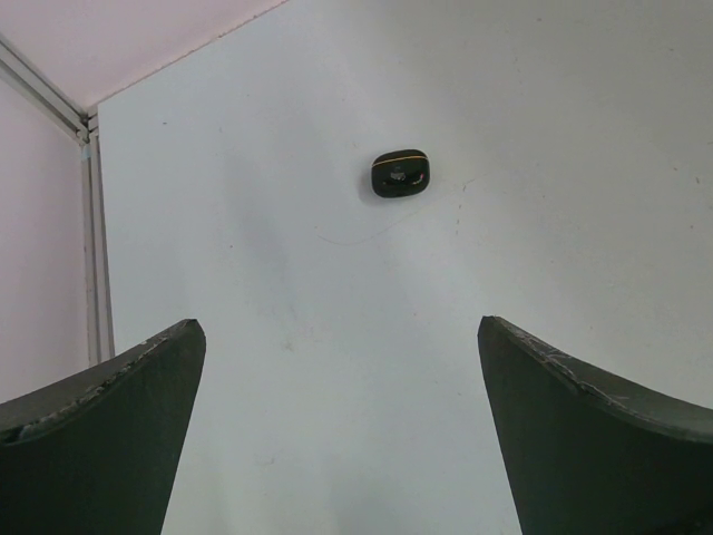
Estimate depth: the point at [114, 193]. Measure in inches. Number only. 22.3
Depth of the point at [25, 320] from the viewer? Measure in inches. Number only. 18.1
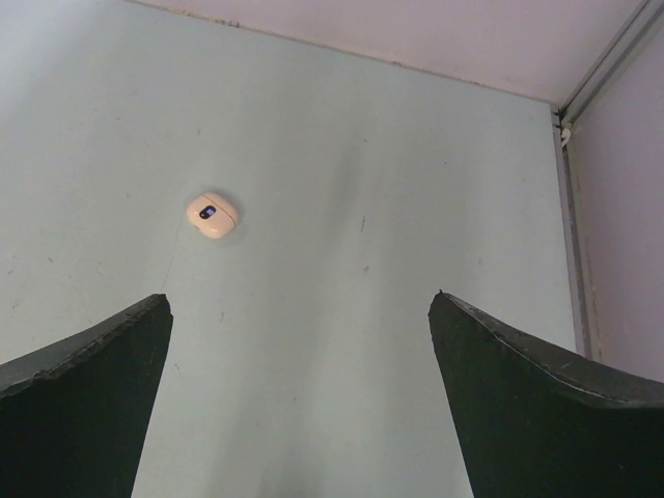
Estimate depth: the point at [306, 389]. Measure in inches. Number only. 16.2
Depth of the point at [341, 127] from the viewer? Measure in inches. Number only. 23.8
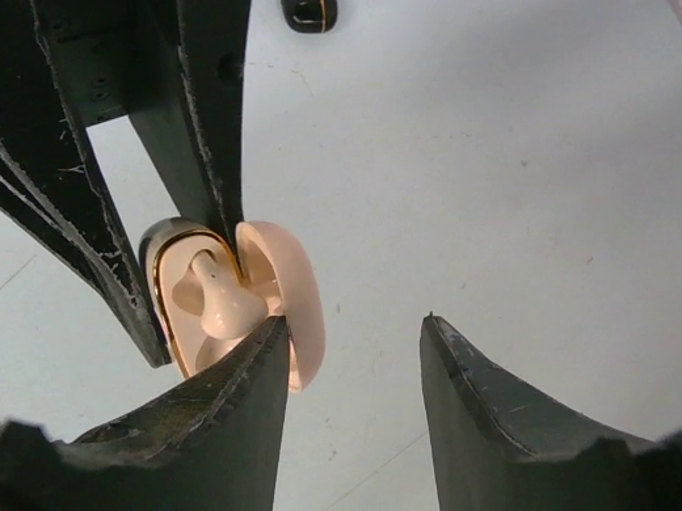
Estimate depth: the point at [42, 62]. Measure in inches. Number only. 4.4
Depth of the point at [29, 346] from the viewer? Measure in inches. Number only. 15.1
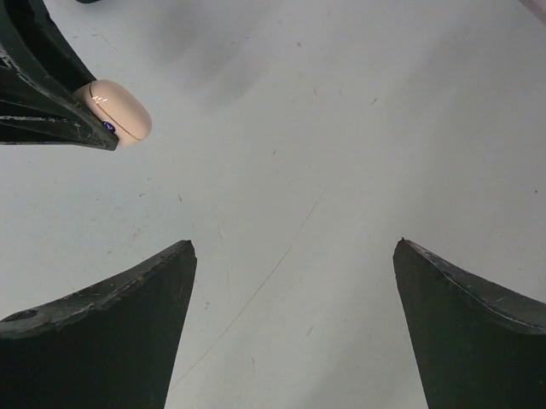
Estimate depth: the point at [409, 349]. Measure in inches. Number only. 14.7
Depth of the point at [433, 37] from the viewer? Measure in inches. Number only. 16.6
